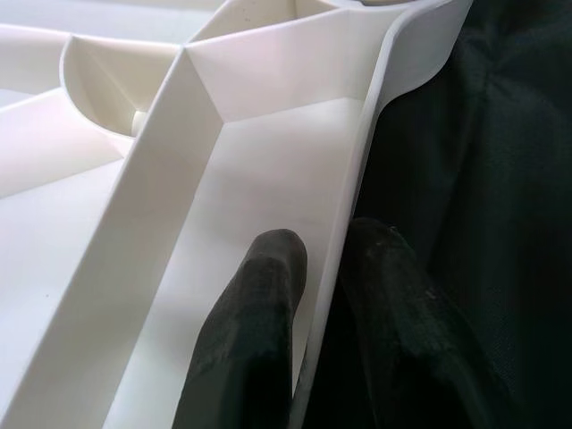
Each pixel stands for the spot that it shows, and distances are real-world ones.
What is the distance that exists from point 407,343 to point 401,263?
0.017m

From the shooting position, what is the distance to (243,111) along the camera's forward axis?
0.154m

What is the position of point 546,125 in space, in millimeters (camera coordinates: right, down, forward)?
(86, -30, 123)

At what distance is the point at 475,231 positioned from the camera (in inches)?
4.37

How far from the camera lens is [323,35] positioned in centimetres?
12.1

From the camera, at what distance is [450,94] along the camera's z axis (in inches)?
5.41

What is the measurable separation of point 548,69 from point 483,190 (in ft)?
0.189

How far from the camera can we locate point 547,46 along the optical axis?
13.7cm

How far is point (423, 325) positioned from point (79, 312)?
0.087m

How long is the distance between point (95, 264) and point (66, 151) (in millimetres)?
77

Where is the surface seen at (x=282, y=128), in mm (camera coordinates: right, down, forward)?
(-3, -35, 150)

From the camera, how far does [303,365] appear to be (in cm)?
6.9

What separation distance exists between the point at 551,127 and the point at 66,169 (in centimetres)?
19.0

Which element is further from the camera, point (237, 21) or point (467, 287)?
point (237, 21)

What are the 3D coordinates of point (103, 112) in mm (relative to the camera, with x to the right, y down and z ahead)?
(-76, -41, 147)

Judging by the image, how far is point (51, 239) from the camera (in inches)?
5.94

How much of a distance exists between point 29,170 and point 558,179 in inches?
7.97

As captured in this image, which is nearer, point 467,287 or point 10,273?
point 467,287

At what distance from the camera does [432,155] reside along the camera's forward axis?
129 millimetres

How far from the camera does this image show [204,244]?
0.434ft

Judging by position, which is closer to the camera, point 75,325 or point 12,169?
point 75,325
